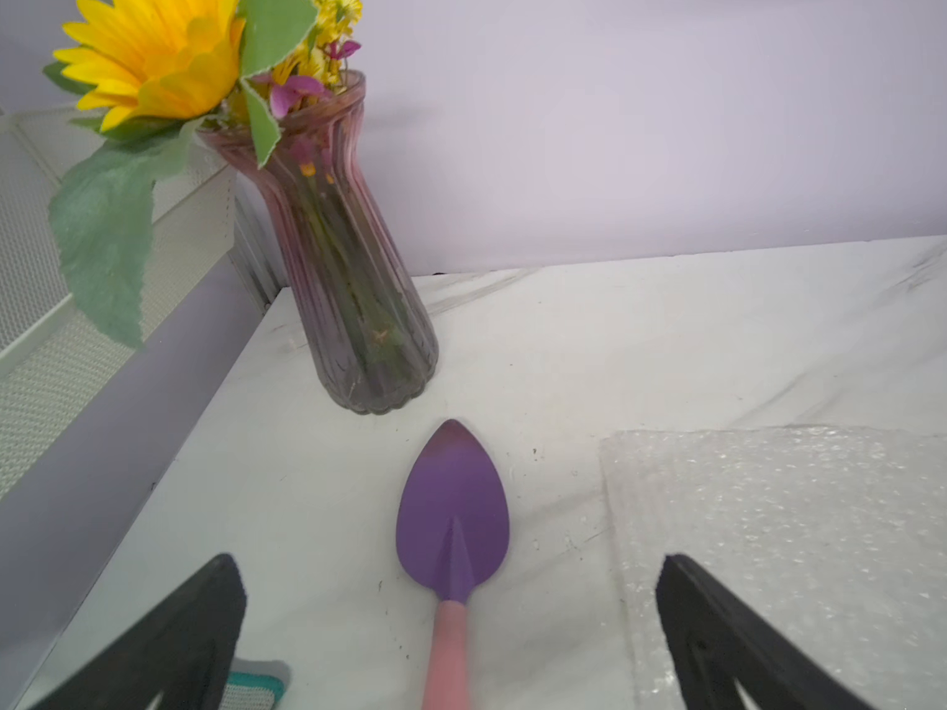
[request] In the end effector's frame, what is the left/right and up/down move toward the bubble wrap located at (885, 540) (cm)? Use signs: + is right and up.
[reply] [22.9, -10.2]
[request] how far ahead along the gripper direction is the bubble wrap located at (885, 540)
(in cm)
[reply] 9.2
